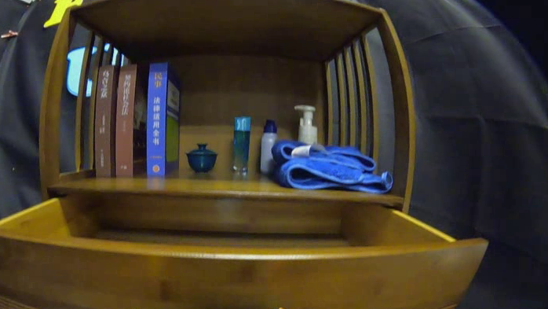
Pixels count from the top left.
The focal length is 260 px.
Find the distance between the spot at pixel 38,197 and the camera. 798mm
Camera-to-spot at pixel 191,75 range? 643mm
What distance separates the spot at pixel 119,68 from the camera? 443mm
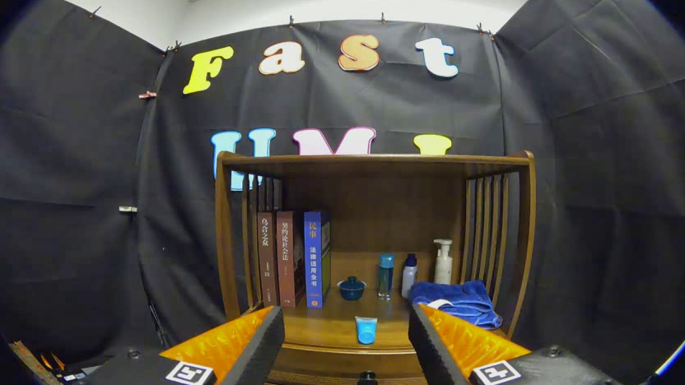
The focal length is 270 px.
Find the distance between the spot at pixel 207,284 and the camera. 1131mm
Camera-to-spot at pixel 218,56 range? 1287mm
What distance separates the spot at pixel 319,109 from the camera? 1167mm
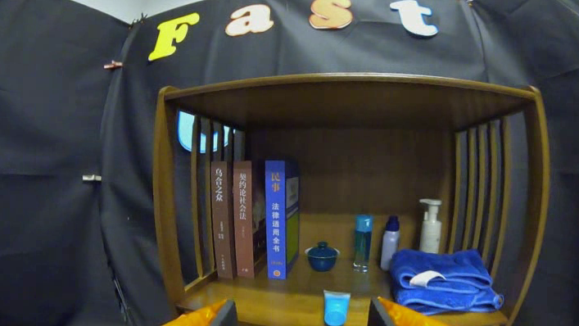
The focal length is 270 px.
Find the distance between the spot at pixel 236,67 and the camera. 1132mm
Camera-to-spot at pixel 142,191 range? 1124mm
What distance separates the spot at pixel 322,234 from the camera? 634mm
